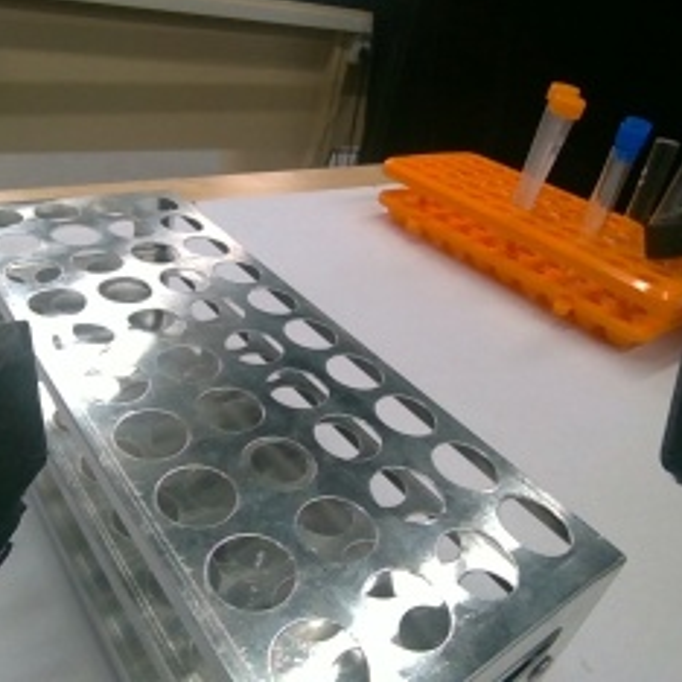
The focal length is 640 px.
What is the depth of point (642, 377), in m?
0.38
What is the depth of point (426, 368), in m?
0.35
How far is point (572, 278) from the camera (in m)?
0.43
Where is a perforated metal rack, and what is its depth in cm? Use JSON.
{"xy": [304, 537], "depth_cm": 14.3}
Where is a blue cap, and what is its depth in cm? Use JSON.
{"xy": [633, 126], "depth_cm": 37.0}
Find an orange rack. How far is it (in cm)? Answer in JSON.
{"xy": [630, 295], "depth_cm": 38.5}
